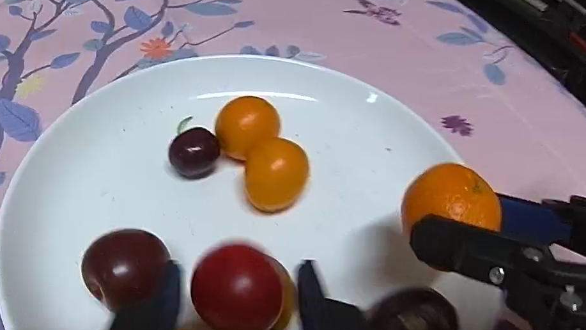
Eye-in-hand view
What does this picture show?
Several round fruits in red, orange and dark shades sit on a plate over a flowered cloth, with blurry gripper fingers at the bottom and a black mechanical arm at the right.

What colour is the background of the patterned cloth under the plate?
The cloth has a pink background.

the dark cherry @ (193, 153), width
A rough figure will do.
0.03 m

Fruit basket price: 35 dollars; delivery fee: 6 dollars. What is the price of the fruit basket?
The fruit basket costs 35 dollars.

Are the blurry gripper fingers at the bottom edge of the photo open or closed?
Open, with a gap between them.

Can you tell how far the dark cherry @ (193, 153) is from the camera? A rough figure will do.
0.22 m

